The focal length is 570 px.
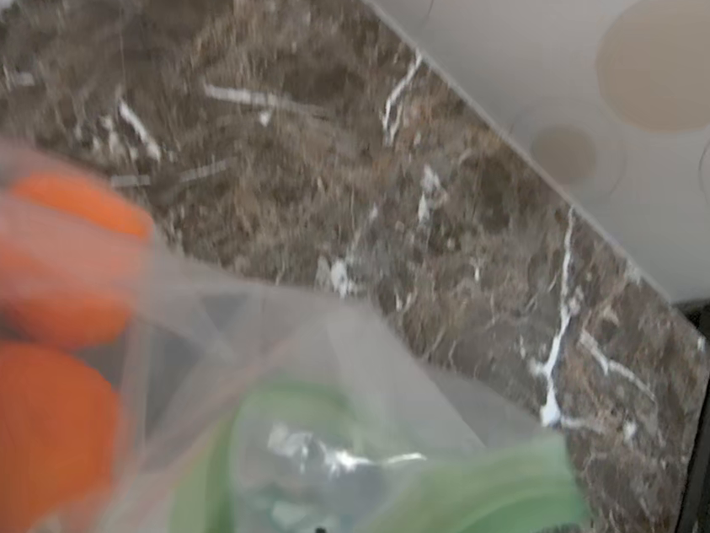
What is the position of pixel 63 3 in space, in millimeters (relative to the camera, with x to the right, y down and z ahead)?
(-182, -153, 336)

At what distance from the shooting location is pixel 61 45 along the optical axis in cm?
32.5

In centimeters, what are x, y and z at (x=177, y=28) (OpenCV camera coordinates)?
(-12.0, -14.9, 36.8)

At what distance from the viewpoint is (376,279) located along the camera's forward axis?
0.359 m

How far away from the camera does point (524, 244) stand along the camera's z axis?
430 mm

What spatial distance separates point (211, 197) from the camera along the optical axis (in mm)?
329

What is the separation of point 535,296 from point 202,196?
0.789ft

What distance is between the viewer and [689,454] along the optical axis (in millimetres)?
419

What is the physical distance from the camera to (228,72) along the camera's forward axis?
372 millimetres

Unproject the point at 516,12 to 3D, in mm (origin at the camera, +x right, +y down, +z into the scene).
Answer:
(133, -200, 478)

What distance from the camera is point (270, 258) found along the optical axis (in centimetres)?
33.2

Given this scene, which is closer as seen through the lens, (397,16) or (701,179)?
(701,179)

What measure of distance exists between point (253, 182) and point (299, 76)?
0.316 feet

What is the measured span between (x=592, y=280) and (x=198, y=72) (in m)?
0.322

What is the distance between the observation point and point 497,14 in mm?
488

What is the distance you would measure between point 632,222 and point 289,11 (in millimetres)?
351

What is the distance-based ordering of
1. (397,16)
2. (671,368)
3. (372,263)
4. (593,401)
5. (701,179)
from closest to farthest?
(372,263) → (593,401) → (671,368) → (701,179) → (397,16)

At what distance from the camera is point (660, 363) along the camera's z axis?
1.456ft

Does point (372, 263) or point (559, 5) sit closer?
point (372, 263)

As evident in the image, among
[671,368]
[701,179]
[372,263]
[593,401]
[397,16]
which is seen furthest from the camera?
[397,16]

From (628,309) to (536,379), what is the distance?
0.119m

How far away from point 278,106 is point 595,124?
0.932ft

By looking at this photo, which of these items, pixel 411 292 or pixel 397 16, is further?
pixel 397 16
